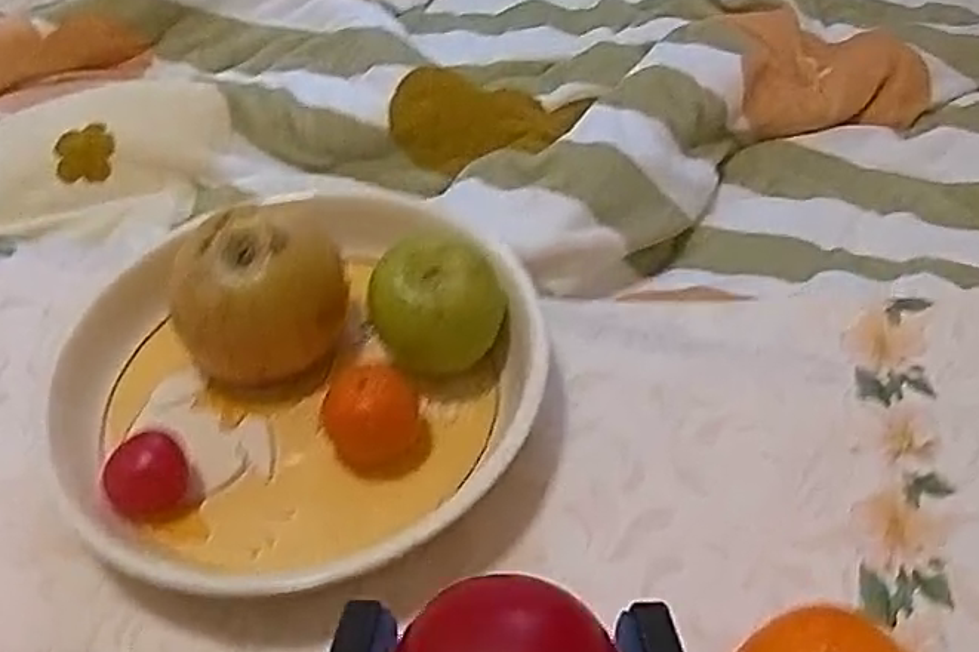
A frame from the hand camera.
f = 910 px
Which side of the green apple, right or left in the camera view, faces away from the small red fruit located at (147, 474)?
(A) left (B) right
(B)
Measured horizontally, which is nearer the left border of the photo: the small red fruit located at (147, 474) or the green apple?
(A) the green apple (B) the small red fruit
(B)
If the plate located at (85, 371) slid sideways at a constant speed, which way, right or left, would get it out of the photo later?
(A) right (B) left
(A)
